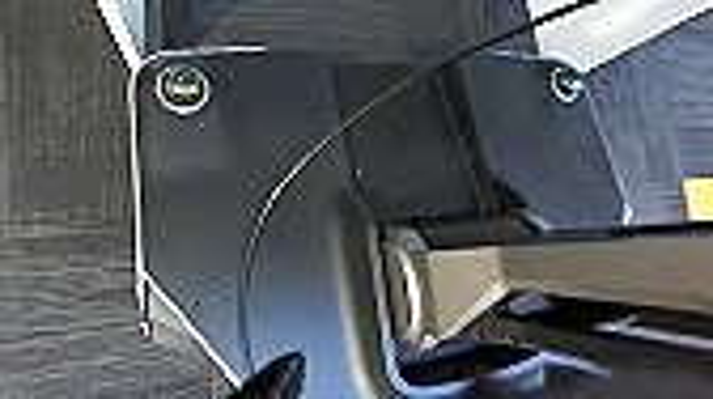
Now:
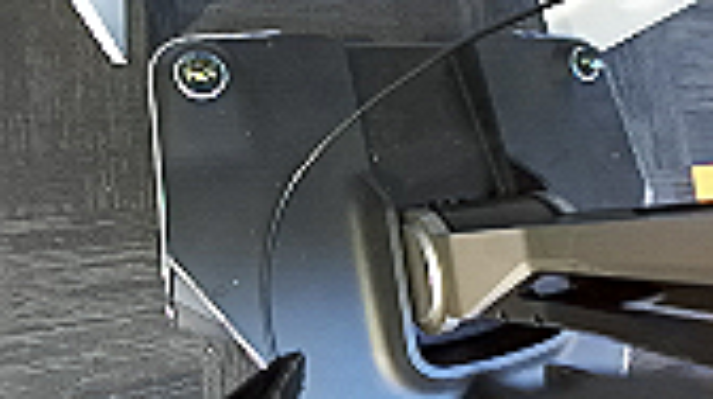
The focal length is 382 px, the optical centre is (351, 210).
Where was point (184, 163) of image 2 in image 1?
[163, 177]
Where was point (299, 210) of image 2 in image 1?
[278, 226]
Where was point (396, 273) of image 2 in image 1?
[375, 291]
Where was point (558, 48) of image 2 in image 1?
[538, 69]
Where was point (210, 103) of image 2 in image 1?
[191, 117]
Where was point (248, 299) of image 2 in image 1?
[226, 316]
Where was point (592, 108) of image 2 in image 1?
[572, 128]
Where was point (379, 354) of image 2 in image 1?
[358, 371]
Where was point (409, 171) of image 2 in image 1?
[391, 188]
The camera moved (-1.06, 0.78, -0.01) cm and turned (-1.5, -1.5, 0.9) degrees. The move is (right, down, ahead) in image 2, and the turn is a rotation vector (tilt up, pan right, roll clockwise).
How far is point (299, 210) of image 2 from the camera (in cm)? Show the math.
Match in image 1: (278, 226)
Lens distortion: small
Without the rotation = (278, 226) rotated by (1.5, 1.5, -0.9) degrees = (289, 217)
Disparity in x = 289 - 299 = -10 px
Pixels from centre = 289 - 351 = -62 px
Depth = (focal length * move right - pixels from centre * move ahead) / disparity = (382 * (-1.06) - (-62) * (-0.01)) / (-10) = (-404.92 - 0.62) / (-10) = -405.54 / (-10) = 40.6 cm
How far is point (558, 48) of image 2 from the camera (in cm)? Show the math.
Match in image 1: (538, 69)
Lens distortion: small
Without the rotation = (538, 69) rotated by (1.5, 1.5, -0.9) degrees = (550, 52)
Disparity in x = 550 - 558 = -8 px, too small to triangulate
Depth by eye ~ 57.7 cm
